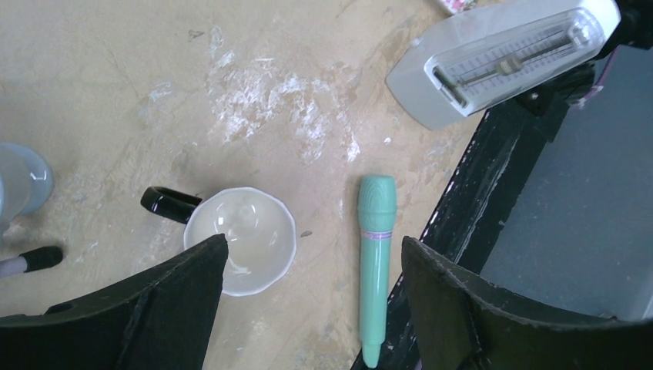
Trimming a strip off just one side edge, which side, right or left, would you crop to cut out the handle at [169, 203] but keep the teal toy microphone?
Left
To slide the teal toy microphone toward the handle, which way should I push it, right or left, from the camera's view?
Left
